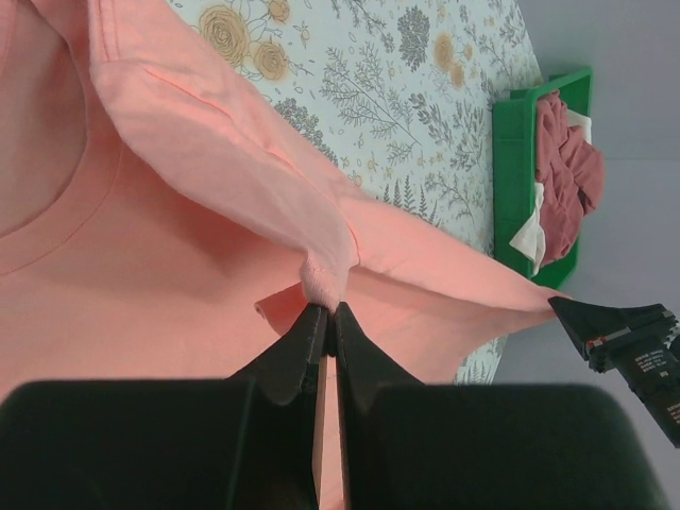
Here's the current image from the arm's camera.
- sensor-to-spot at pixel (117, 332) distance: 0.28 m
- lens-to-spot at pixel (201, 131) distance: 0.19 m
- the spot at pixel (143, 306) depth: 0.29 m
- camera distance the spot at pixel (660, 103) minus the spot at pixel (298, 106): 0.33 m
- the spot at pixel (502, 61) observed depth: 0.58 m
